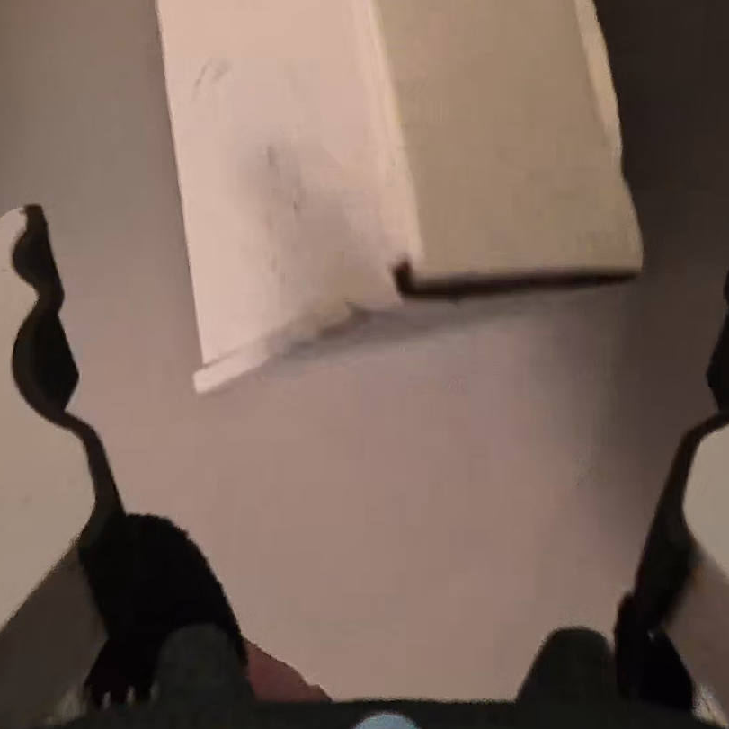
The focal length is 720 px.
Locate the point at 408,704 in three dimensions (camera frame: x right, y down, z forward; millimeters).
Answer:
(3, 24, 57)

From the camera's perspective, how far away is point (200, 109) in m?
0.164

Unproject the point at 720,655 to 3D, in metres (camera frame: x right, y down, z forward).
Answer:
(0.032, 0.025, 0.069)

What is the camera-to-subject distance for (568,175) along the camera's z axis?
0.120 metres

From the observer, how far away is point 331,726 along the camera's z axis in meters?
0.056

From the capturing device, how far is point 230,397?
0.273 metres

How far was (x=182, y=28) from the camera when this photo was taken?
171 millimetres

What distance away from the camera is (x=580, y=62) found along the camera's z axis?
12.5 cm

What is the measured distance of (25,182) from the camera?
0.991 feet

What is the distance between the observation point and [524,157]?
0.116 metres

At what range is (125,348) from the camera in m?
0.292
